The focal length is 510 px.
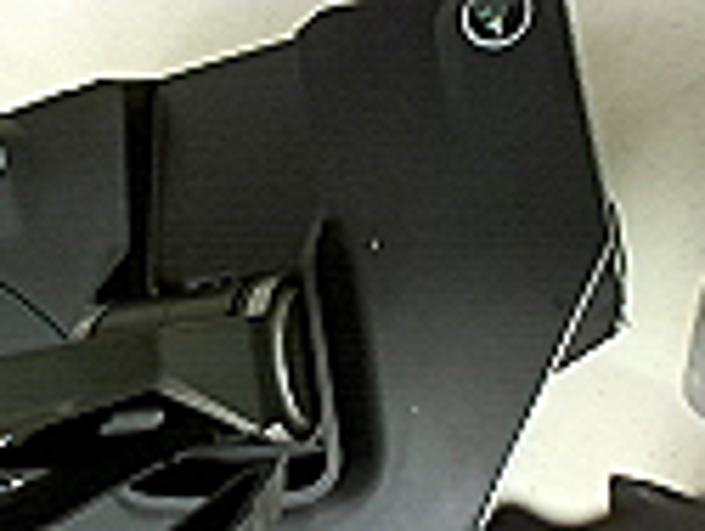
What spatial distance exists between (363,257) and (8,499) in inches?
10.65

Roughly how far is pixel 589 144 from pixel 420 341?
198 millimetres

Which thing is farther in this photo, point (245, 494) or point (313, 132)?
point (313, 132)

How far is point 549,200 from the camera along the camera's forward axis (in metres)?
0.387

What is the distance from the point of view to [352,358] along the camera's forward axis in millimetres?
406

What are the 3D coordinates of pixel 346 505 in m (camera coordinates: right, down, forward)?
(-0.004, 0.187, 0.396)

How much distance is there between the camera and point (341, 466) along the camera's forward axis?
38.1 cm

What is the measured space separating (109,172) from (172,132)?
75mm

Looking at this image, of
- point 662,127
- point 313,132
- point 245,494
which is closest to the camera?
point 245,494

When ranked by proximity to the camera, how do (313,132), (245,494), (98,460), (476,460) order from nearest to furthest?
(245,494) < (98,460) < (476,460) < (313,132)

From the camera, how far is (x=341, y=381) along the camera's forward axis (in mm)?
405

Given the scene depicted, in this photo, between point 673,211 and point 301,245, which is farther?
point 673,211

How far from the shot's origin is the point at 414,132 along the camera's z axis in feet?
1.370

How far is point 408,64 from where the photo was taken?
1.391ft

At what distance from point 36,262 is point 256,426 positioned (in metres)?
0.341

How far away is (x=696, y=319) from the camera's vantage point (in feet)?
1.897

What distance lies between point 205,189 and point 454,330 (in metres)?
0.285

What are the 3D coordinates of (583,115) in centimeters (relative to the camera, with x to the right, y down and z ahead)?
(17.5, -11.4, 38.1)

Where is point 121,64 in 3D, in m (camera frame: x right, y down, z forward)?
(-0.364, -0.316, 0.811)

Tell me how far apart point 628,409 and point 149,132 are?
629 millimetres

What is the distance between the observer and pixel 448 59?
0.415m

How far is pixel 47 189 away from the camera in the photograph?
53.1 centimetres

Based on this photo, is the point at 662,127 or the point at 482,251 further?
the point at 662,127
